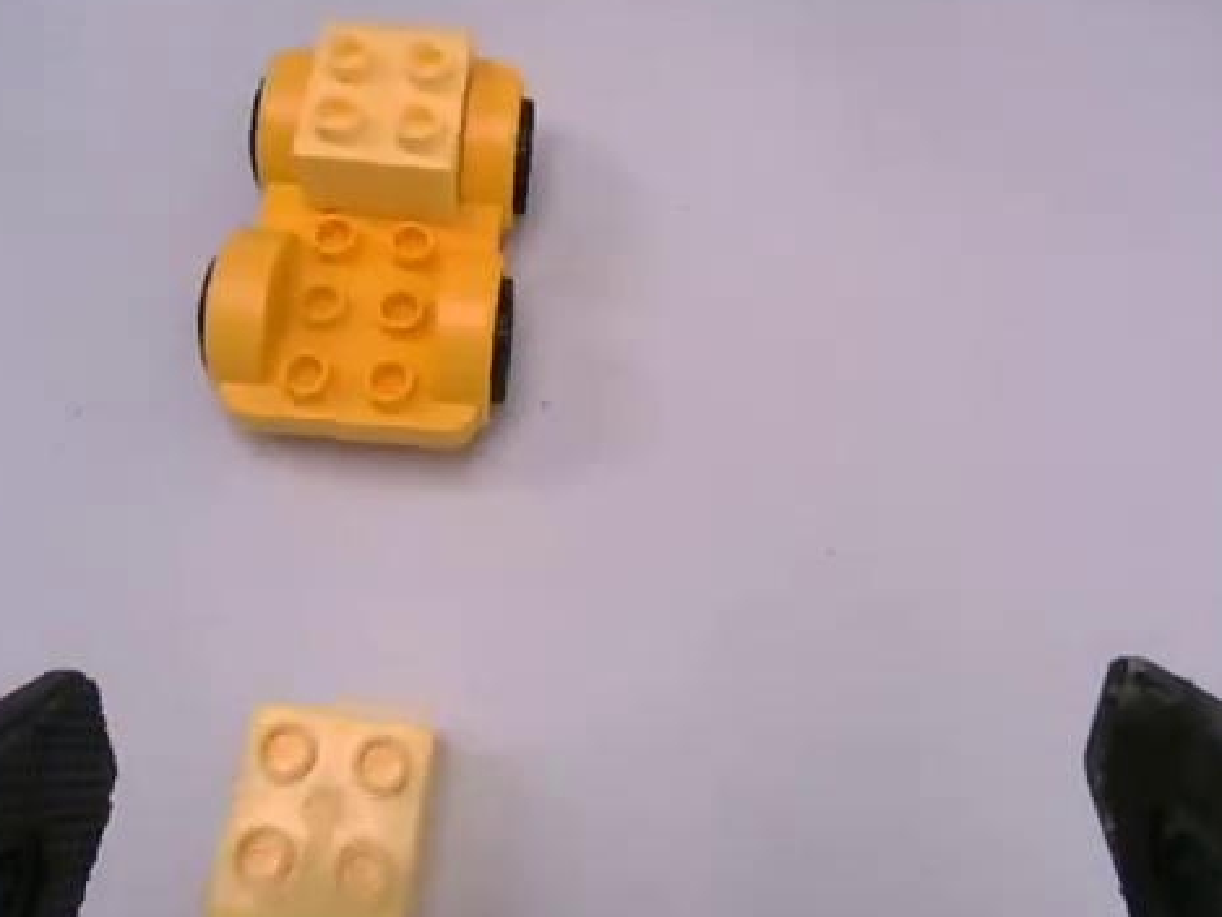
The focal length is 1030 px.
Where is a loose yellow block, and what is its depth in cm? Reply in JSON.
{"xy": [319, 842], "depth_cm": 16.4}
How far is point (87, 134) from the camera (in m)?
0.246
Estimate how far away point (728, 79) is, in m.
0.271
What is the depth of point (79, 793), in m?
0.091
